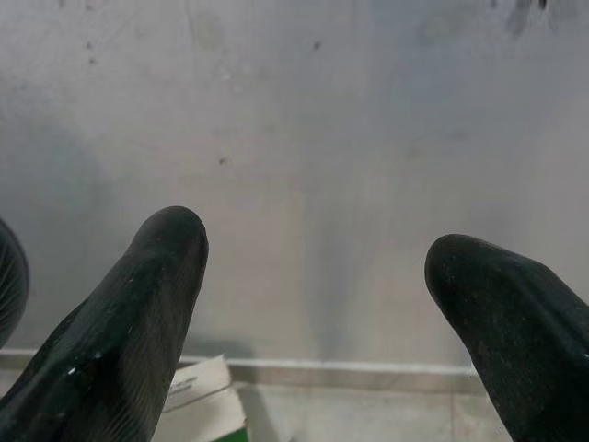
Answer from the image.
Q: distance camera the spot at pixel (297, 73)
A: I'd say 57.1 centimetres.
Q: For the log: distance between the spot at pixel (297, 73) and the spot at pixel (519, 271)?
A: It's about 55.1 centimetres.
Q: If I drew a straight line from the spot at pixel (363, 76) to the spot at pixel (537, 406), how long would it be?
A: Straight line: 56.1 centimetres.
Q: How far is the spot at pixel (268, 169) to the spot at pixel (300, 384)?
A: About 59.6 centimetres apart.
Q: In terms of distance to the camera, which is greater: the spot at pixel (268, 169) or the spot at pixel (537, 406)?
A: I'd go with the spot at pixel (268, 169).
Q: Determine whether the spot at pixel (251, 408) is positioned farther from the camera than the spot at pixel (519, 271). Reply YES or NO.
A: YES
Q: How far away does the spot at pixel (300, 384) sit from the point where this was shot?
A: It's 96.2 centimetres away.
